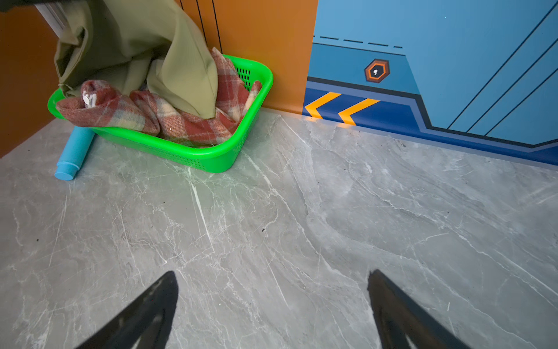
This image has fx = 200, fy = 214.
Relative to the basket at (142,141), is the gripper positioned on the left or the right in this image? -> Right.
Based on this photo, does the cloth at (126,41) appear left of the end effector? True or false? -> True.
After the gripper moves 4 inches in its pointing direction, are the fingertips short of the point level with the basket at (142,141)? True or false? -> True.
